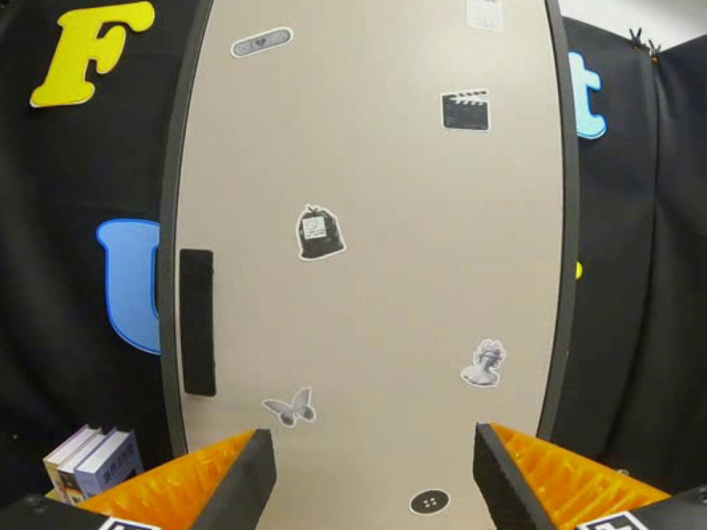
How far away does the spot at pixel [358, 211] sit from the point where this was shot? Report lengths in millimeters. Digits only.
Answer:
379
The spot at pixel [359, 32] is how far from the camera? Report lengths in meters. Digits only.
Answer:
0.367
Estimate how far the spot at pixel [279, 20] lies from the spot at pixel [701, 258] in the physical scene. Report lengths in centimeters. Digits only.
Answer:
103.8
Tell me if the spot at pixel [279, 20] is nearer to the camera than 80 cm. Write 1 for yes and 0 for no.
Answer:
1
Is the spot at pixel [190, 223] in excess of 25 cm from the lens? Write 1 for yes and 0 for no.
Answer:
1
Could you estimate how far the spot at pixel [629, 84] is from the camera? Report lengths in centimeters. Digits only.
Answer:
94.2
